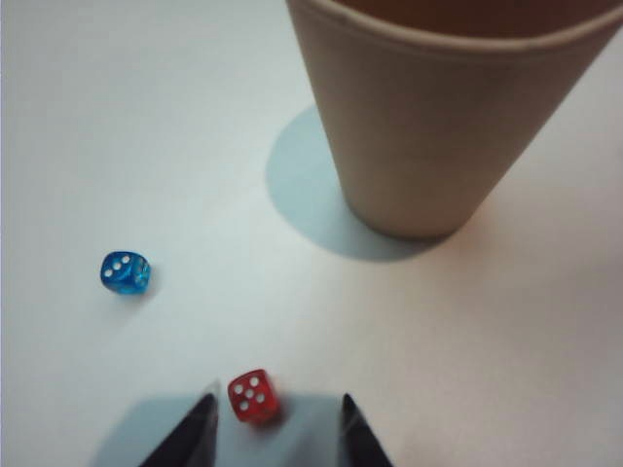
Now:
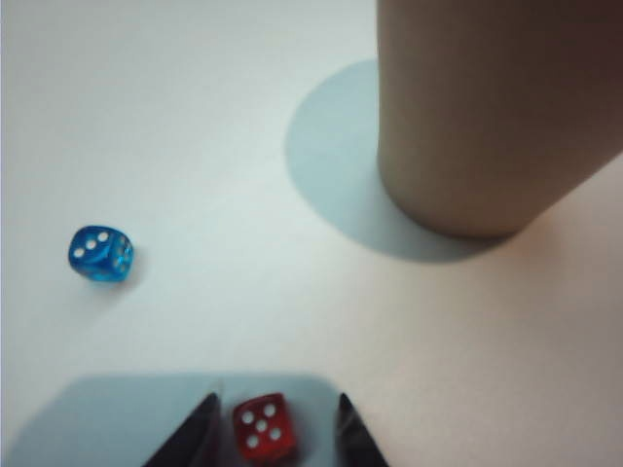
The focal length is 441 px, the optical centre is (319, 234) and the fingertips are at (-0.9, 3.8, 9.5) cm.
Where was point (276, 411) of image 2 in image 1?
[259, 382]
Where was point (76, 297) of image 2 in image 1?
[107, 308]
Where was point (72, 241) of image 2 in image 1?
[102, 265]
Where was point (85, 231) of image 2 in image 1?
[111, 256]
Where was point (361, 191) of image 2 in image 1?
[330, 208]
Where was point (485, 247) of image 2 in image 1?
[430, 245]
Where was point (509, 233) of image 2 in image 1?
[448, 232]
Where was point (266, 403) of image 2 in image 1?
[251, 377]
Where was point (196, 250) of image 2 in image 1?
[198, 264]
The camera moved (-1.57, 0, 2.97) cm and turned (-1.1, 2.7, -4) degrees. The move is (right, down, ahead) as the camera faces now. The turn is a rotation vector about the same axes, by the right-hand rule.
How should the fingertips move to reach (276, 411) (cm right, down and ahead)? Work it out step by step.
Same point in image 1: (259, 382)
Lens distortion: small
With the camera's turn undone = (259, 382) rotated by (1.1, -2.7, 4) degrees = (228, 369)
Disparity in x = 228 - 276 = -48 px
Pixels from centre = 228 - 319 = -91 px
Depth = (focal length * move right - pixels from centre * move ahead) / disparity = (441 * (-1.57) - (-91) * 2.97) / (-48) = (-692.37 - (-270.27)) / (-48) = -422.1 / (-48) = 8.8 cm
Right of the camera = (x - centre x) * depth / focal length = (276 - 319) * 8.8 / 441 = -0.9 cm
Down from the camera = (y - centre y) * depth / focal length = (411 - 234) * 8.8 / 441 = 3.5 cm
From the fingertips = (right, down, depth) - fingertips = (-0.9, 3.5, 8.8) - (-0.9, 3.8, 9.5) = (0.0, -0.3, -0.7) cm
If I closed now, would that point be between the fingertips? yes
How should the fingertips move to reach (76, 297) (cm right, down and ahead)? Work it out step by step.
Same point in image 1: (107, 308)
Lens distortion: small
With the camera's turn undone = (107, 308) rotated by (1.1, -2.7, 4) degrees = (77, 285)
Disparity in y = 285 - 297 = -12 px
Pixels from centre = 285 - 234 = 51 px
Depth = (focal length * move down - pixels from centre * move ahead) / disparity = (441 * 0 - 51 * 2.97) / (-12) = (0 - 151.47) / (-12) = -151.47 / (-12) = 12.6 cm
Right of the camera = (x - centre x) * depth / focal length = (76 - 319) * 12.6 / 441 = -6.9 cm
Down from the camera = (y - centre y) * depth / focal length = (297 - 234) * 12.6 / 441 = 1.8 cm
From the fingertips = (right, down, depth) - fingertips = (-6.9, 1.8, 12.6) - (-0.9, 3.8, 9.5) = (-6.0, -2.0, 3.1) cm
If I closed now, would that point be between the fingertips? no
